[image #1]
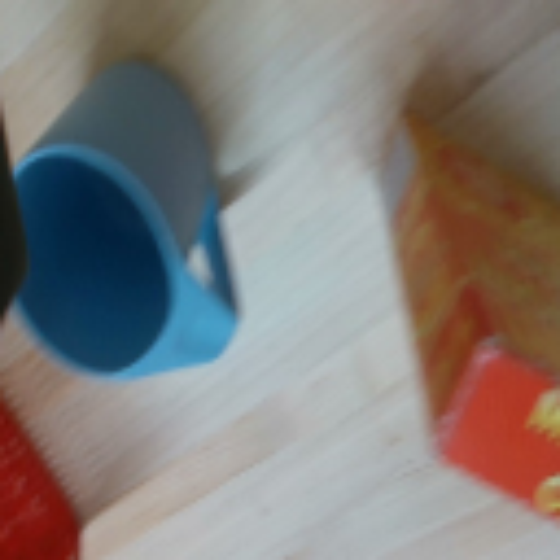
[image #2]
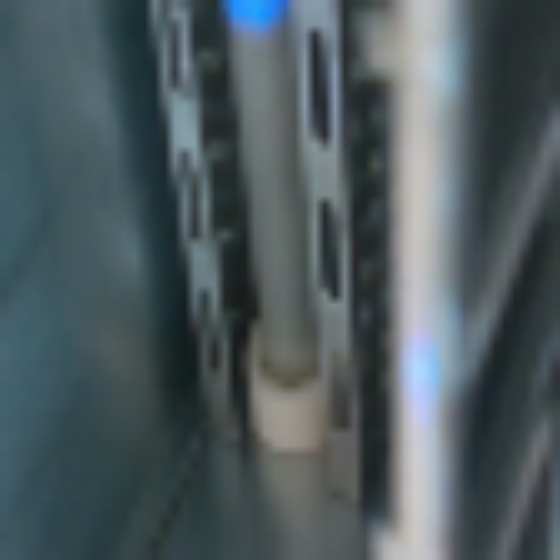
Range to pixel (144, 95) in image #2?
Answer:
About 19.9 cm.
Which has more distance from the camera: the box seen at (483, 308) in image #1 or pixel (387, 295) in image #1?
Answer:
Pixel (387, 295) in image #1.
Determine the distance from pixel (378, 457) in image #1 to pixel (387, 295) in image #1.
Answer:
About 10.2 cm.
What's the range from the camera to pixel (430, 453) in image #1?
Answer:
About 38.9 cm.
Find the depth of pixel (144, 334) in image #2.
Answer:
About 21.0 cm.
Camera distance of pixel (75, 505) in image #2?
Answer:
About 19.9 cm.
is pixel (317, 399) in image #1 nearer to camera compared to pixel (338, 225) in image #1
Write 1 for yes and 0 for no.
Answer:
0
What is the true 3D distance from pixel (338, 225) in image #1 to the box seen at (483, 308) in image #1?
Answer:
About 15.9 cm.
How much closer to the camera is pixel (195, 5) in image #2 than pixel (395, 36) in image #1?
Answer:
9.6 cm.
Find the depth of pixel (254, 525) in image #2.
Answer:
About 21.4 cm.
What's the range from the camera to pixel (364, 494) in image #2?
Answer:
About 21.5 cm.
